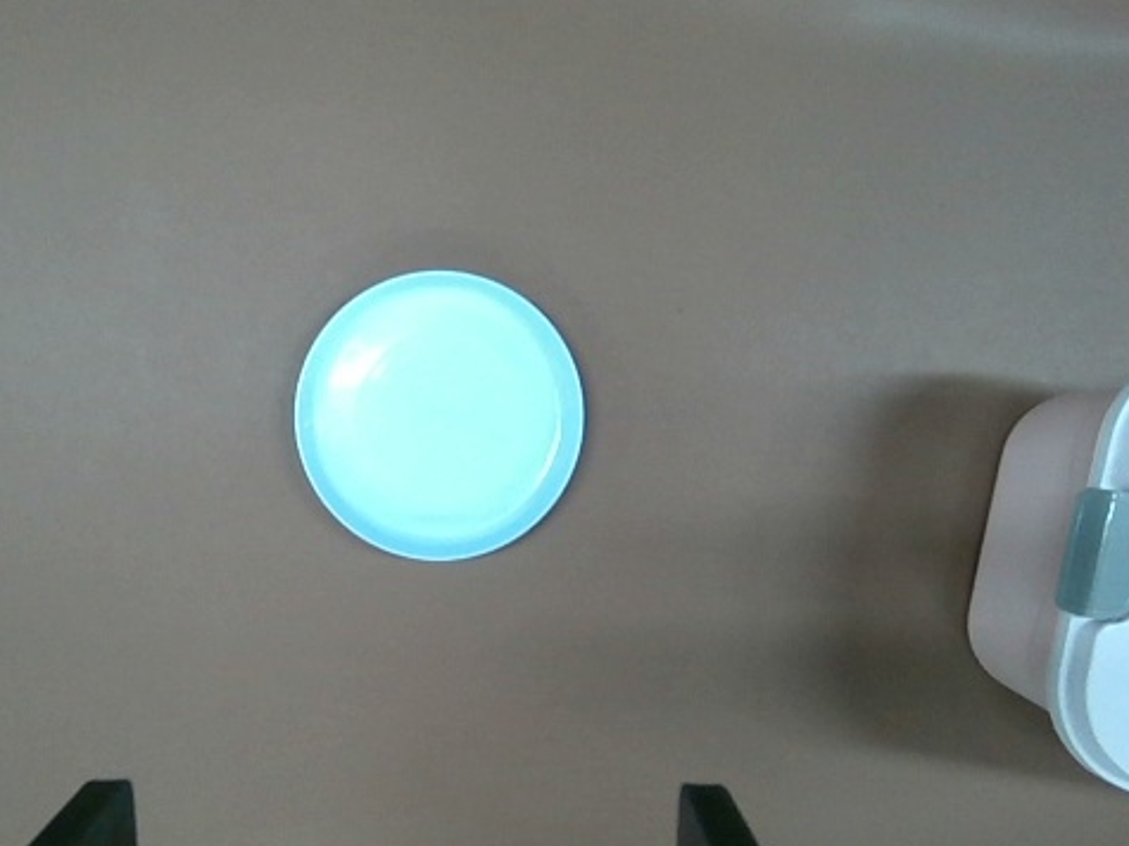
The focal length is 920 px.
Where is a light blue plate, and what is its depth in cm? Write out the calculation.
Pixel: (438, 419)
Opposite edges: (295, 415), (583, 415)
Span in pixels = 583 - 295 = 288 px
Actual span: about 18.6 cm
Depth = focal length * actual span / span in pixels = 920 * 18.6 / 288 = 59.4 cm
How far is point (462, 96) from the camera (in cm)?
59.8
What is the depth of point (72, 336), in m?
0.61
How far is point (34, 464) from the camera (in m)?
0.61
